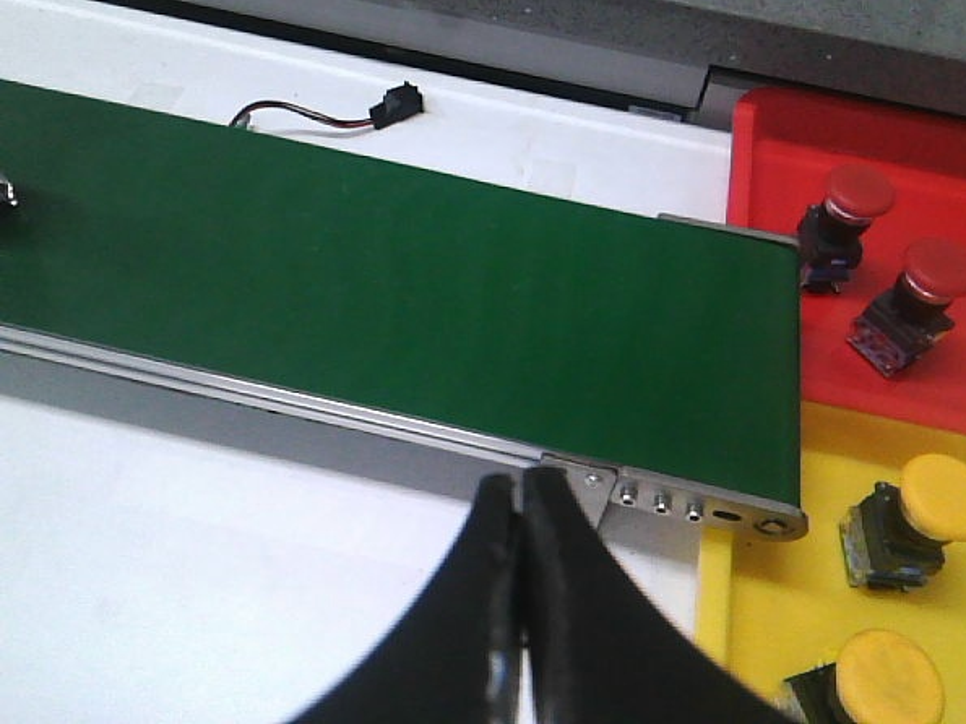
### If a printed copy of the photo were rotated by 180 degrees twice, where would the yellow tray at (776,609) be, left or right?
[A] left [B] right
B

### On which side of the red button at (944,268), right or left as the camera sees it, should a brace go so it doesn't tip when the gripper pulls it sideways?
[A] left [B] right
A

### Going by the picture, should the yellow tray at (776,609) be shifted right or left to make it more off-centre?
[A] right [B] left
A

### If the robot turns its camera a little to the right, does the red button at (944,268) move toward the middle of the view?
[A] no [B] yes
B

